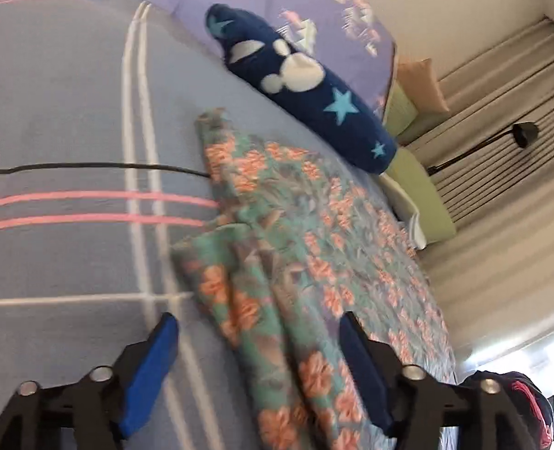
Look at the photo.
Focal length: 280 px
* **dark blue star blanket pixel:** (301, 83)
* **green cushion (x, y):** (426, 194)
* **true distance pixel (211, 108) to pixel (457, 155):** 158.2 cm
